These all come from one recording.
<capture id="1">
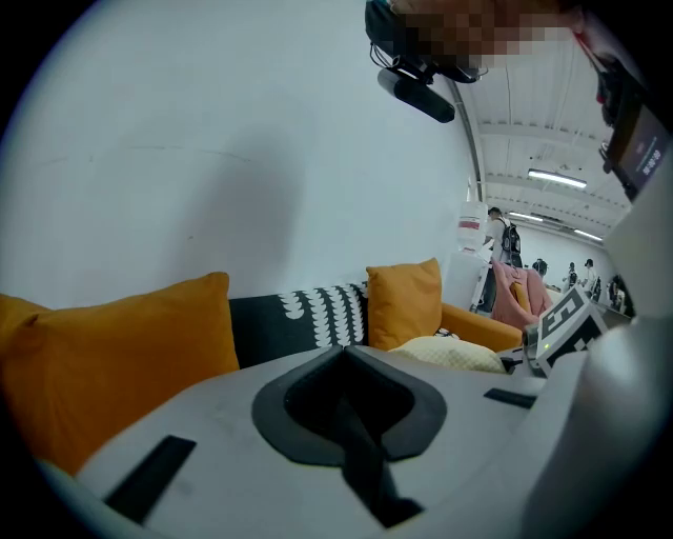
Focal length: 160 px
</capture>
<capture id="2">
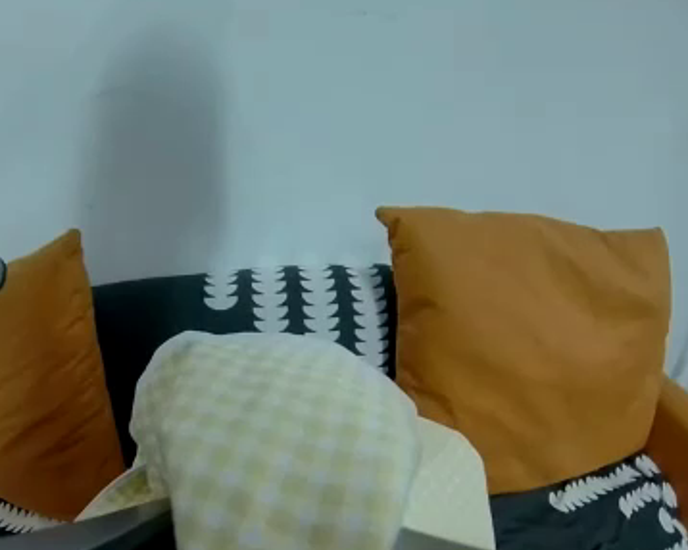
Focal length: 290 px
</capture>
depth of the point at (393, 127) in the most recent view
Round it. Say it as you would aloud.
seventeen inches
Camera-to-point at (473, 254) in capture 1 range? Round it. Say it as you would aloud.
forty-two inches
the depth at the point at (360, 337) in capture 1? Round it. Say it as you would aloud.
eighteen inches
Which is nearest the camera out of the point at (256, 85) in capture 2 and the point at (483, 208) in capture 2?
the point at (256, 85) in capture 2
